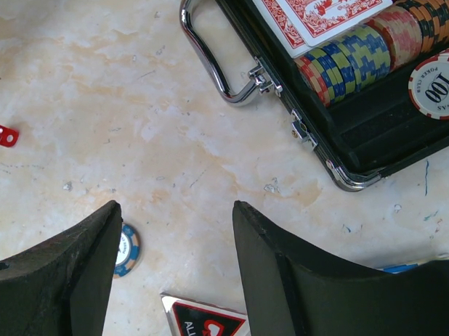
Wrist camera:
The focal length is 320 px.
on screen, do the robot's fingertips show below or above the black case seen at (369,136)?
below
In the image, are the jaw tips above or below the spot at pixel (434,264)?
above
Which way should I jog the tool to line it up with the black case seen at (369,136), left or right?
right
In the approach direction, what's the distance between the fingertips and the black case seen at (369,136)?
about 7.0cm
